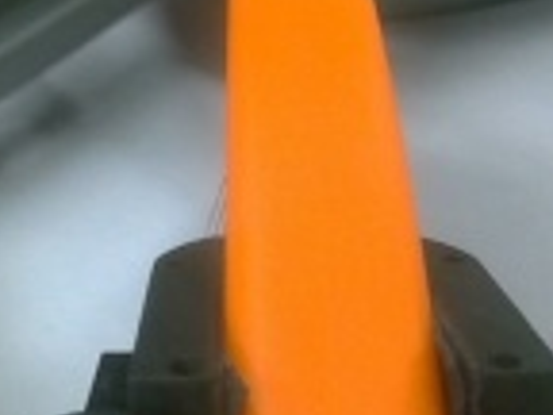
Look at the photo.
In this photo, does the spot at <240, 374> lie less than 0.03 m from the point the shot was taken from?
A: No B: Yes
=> A
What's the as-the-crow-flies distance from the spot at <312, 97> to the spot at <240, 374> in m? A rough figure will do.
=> 0.03 m.
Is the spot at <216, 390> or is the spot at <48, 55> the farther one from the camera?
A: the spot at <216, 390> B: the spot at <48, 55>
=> B
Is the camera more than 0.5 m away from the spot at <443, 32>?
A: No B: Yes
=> A
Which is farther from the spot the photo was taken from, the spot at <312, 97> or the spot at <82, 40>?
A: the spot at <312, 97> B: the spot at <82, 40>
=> B
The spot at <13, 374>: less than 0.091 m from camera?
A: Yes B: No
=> B
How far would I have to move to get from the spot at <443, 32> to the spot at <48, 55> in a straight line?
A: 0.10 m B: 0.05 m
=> A
